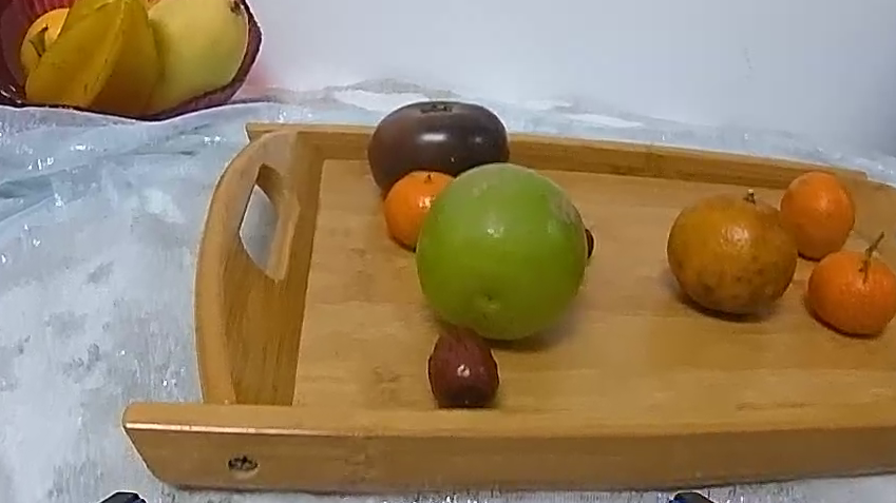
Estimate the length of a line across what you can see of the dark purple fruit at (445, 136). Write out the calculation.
Real size ~ 6.4 cm
Endpoints: (368, 155), (501, 123)
Size in the image = sqrt((501 - 368)**2 + (155 - 123)**2) = 137 px
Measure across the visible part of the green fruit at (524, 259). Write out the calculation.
Real size ~ 5.5 cm
Endpoints: (424, 221), (581, 282)
Size in the image = sqrt((581 - 424)**2 + (282 - 221)**2) = 168 px
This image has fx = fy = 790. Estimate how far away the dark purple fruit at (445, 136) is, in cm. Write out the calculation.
Depth = focal length * real size / size in the image = 790 * 6.4 / 137 = 36.9 cm
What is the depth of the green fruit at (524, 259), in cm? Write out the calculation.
Depth = focal length * real size / size in the image = 790 * 5.5 / 168 = 25.9 cm
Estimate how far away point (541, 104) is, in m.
0.707
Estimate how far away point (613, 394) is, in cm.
25.6
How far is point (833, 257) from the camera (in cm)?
29.8
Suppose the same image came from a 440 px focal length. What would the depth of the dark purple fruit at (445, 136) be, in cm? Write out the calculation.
Depth = focal length * real size / size in the image = 440 * 6.4 / 137 = 20.6 cm
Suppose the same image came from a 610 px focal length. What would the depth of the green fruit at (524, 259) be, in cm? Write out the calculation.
Depth = focal length * real size / size in the image = 610 * 5.5 / 168 = 20.0 cm
